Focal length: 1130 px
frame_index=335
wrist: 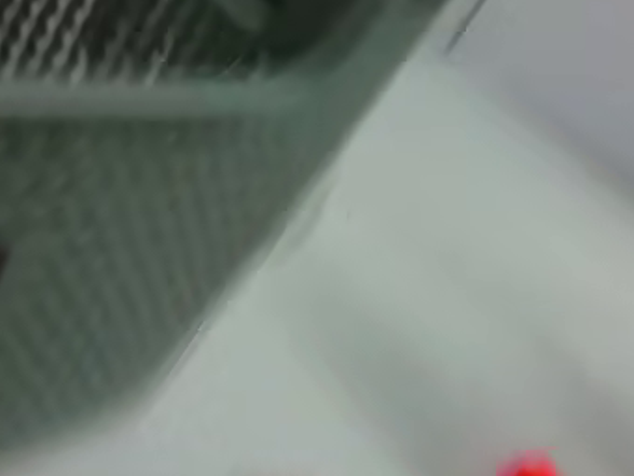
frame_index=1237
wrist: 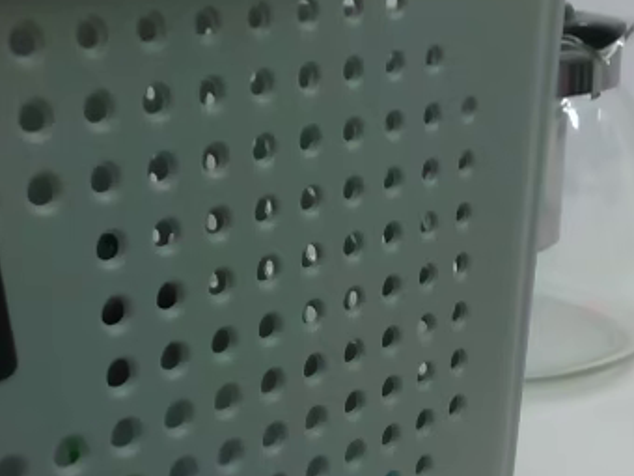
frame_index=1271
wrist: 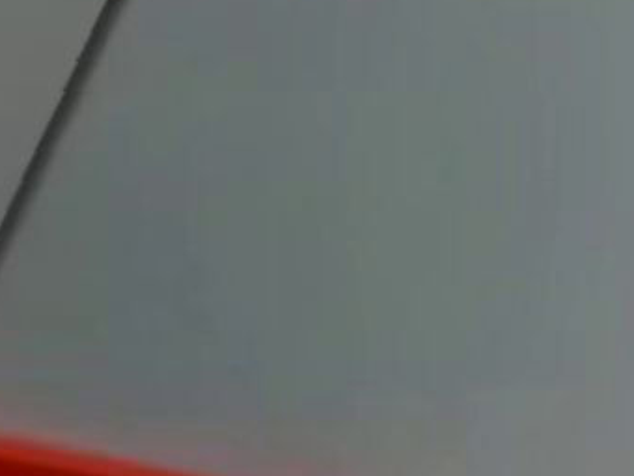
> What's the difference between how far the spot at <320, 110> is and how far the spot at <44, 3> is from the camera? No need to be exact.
52 millimeters
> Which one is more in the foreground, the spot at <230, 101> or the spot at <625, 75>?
The spot at <230, 101>
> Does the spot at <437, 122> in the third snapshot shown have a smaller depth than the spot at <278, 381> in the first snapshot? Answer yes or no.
Yes
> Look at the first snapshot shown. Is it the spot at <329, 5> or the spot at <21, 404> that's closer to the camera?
The spot at <21, 404>
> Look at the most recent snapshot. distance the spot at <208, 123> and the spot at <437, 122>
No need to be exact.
78 millimeters
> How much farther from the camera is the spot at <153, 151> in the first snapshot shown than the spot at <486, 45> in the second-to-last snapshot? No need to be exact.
45 millimeters
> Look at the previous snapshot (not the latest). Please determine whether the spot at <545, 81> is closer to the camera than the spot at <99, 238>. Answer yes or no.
No
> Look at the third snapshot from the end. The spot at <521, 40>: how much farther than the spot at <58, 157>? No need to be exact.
741 millimeters
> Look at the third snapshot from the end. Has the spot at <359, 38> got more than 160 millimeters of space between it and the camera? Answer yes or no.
Yes
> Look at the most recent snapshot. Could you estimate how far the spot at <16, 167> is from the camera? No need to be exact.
280 millimeters
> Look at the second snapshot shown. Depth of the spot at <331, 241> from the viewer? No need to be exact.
201 millimeters
